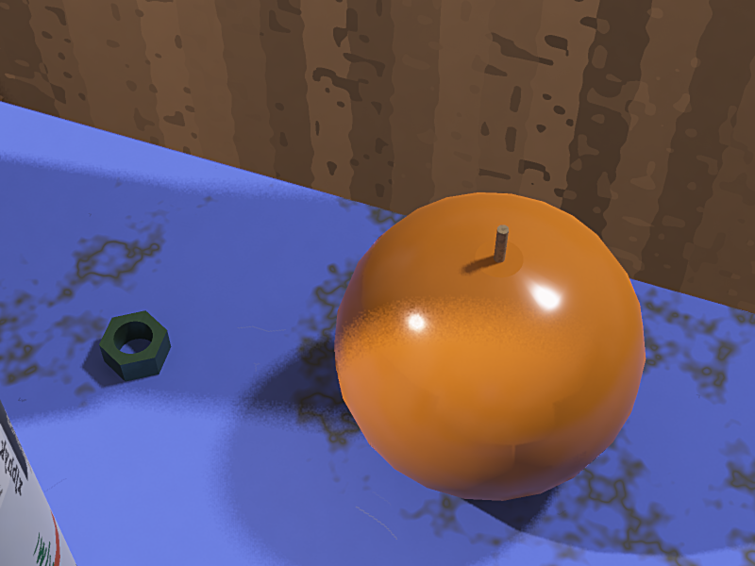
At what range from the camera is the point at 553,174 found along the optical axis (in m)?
0.805

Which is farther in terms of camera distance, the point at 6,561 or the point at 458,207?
the point at 458,207

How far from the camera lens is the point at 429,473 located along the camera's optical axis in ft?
0.934

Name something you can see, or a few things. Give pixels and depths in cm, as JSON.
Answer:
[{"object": "nut", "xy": [129, 332], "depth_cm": 34.3}]

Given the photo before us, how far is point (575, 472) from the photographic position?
0.949 feet

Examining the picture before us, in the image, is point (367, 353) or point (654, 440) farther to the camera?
point (654, 440)

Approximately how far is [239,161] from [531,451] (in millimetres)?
663

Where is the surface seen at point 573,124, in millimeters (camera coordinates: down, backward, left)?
(-97, -764, -120)

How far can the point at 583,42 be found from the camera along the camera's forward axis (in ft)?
2.336

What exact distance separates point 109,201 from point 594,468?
0.164m

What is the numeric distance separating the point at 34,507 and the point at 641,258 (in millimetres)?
663

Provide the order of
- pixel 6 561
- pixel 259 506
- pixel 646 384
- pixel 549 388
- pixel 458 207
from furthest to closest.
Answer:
pixel 646 384 → pixel 259 506 → pixel 458 207 → pixel 549 388 → pixel 6 561

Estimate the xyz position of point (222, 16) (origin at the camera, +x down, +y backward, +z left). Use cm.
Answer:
(-17.1, -80.0, 10.0)

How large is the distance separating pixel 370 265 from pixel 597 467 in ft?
0.278

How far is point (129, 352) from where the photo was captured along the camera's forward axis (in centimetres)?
34.4

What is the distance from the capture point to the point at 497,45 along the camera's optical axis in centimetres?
73.7

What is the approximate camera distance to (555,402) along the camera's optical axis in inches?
10.64

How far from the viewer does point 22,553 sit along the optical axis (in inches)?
8.47
